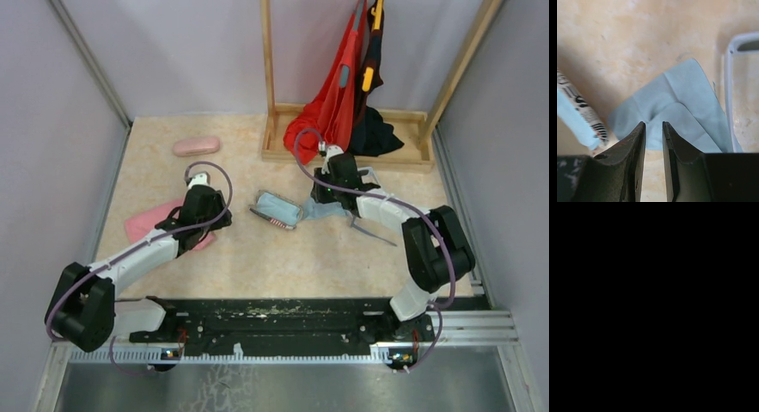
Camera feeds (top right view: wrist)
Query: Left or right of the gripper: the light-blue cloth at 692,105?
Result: right
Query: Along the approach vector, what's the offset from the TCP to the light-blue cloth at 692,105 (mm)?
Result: 38 millimetres
